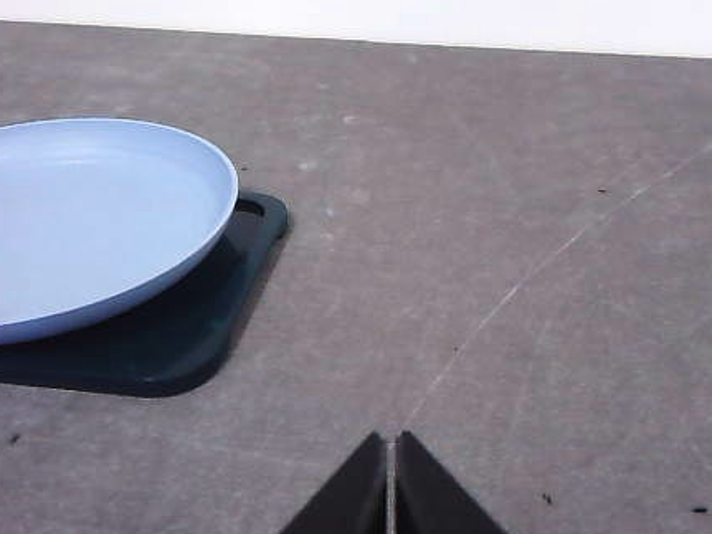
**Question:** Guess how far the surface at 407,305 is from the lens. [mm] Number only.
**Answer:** 358

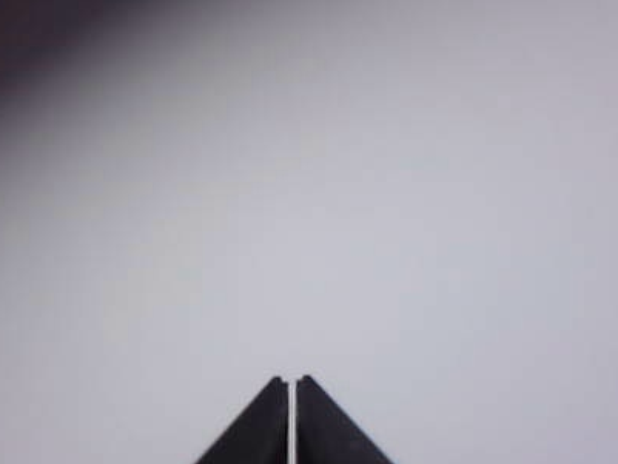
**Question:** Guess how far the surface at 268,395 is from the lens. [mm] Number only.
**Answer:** 113

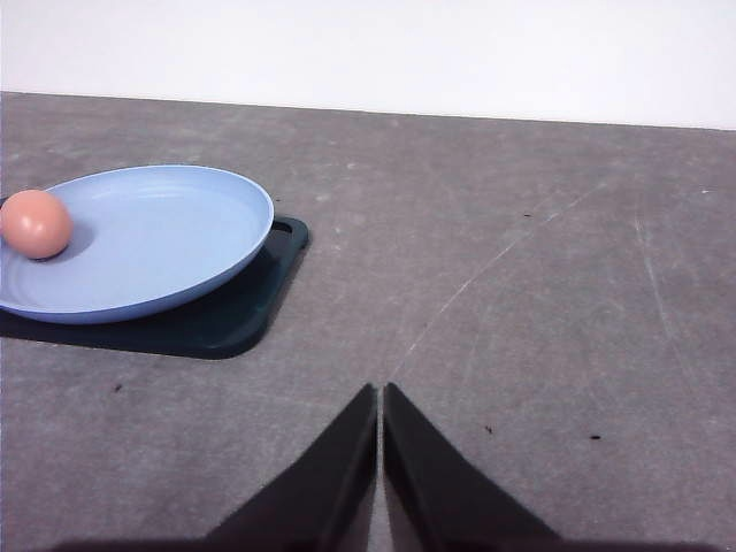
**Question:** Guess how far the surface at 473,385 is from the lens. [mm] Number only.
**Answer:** 291

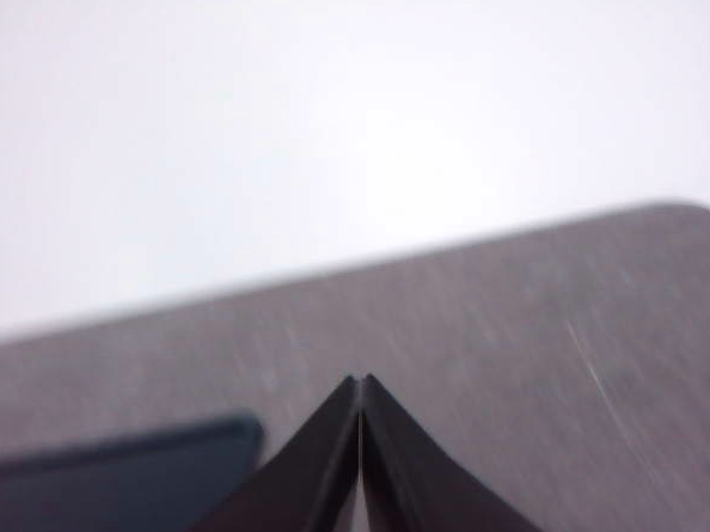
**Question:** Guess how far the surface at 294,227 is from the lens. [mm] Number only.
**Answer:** 749

